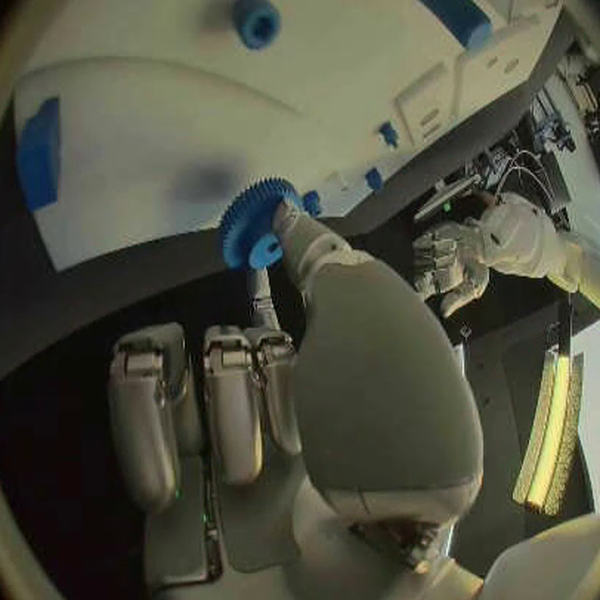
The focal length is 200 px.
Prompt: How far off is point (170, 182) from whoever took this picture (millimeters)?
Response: 106

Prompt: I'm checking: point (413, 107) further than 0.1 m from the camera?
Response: yes

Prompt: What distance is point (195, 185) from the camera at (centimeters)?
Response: 12.3

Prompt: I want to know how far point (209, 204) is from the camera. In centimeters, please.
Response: 15.0

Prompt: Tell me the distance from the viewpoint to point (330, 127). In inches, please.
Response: 5.4

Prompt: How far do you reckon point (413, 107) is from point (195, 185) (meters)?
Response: 0.189

